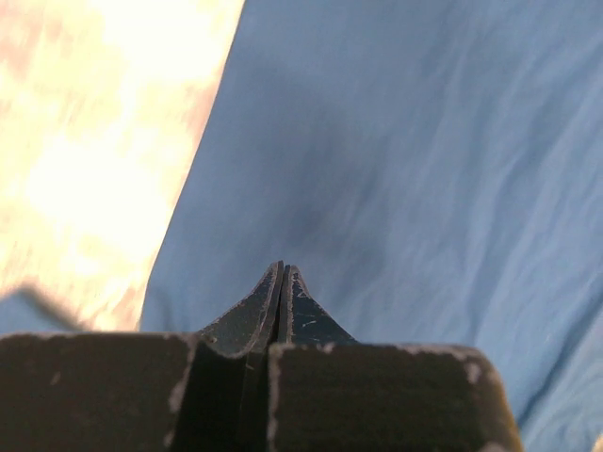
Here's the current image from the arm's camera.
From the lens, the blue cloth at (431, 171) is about 23 cm away.
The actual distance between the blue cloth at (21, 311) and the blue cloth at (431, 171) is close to 25 cm.
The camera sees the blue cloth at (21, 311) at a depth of 21 cm.
